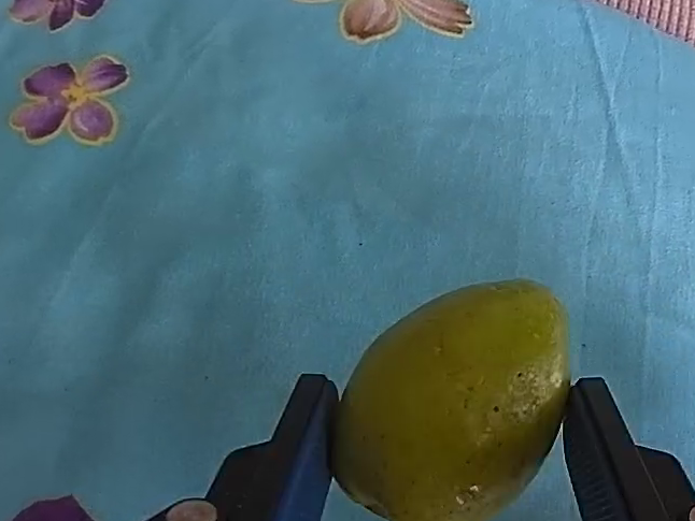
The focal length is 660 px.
Prompt: Which is closest to the camera between the green fruit and the blue flowered cloth?
Response: the green fruit

Prompt: Determine the physical width of the green fruit. Give it in meters.
Response: 0.035 m

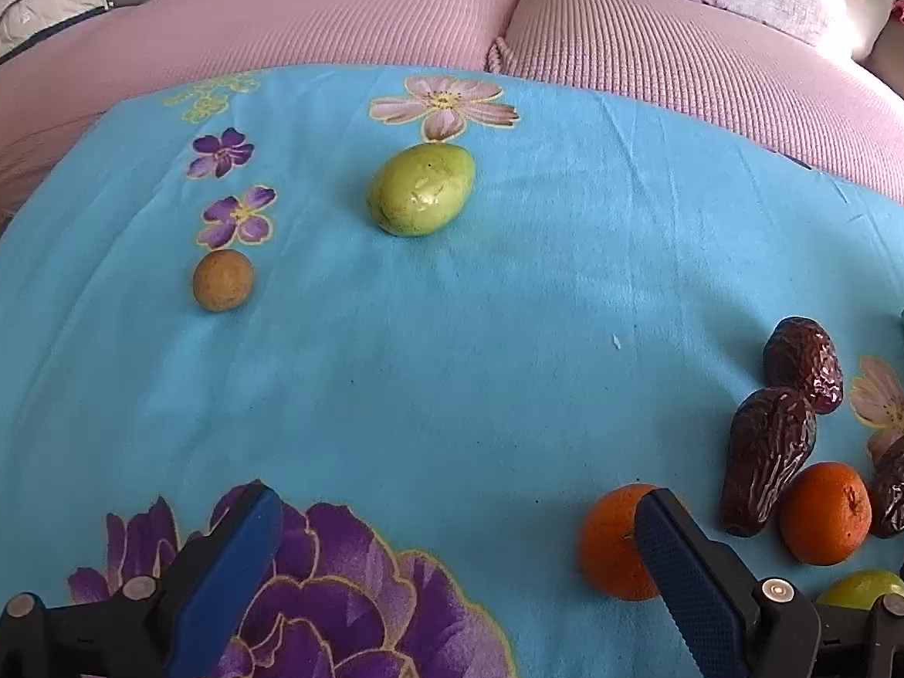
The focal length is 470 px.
Prompt: Determine the physical width of the big green fruit near (422, 186). Give it in meters.
Response: 0.043 m

